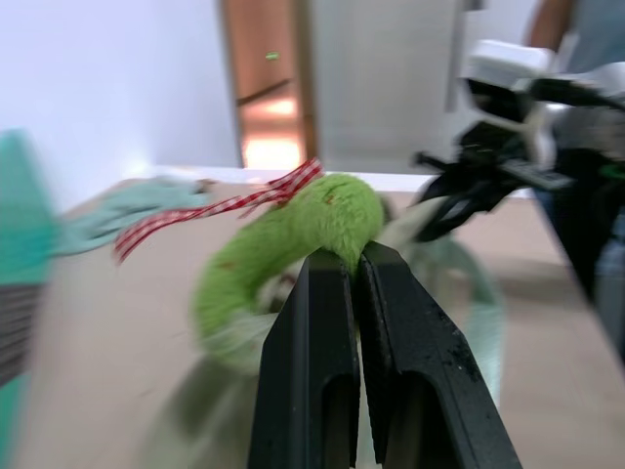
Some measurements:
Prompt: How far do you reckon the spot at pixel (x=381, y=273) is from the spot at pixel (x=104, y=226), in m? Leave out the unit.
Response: 0.606

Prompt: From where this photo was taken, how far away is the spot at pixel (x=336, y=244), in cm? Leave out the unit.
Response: 8.8

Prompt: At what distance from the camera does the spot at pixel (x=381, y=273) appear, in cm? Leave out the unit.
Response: 7.7

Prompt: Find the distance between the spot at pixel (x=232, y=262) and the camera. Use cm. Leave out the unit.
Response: 13.2

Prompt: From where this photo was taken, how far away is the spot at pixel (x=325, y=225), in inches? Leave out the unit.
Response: 3.7

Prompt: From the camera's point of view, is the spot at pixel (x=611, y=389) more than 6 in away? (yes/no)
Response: yes

